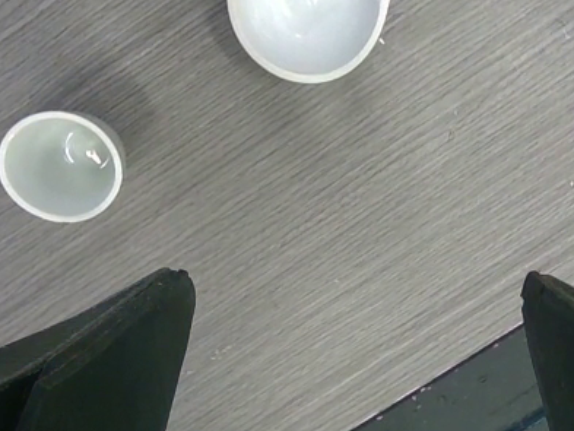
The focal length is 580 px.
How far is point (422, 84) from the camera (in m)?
0.273
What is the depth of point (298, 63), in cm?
24.4
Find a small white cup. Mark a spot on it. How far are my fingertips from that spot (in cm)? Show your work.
Where the fingertips would meet: pixel (356, 281), depth ~ 14.9 cm
Small white cup: pixel (62, 159), depth ~ 23.9 cm
Ahead = object depth - fingertip depth = 23.9 - 14.9 = 9.0 cm
Right of the fingertips ~ -12.6 cm
Down from the fingertips ~ -3.9 cm
Straight-line distance = sqrt(ahead**2 + right**2 + down**2) = sqrt(9.0**2 + (-12.6)**2 + (-3.9)**2) = 16.0 cm
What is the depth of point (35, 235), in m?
0.265
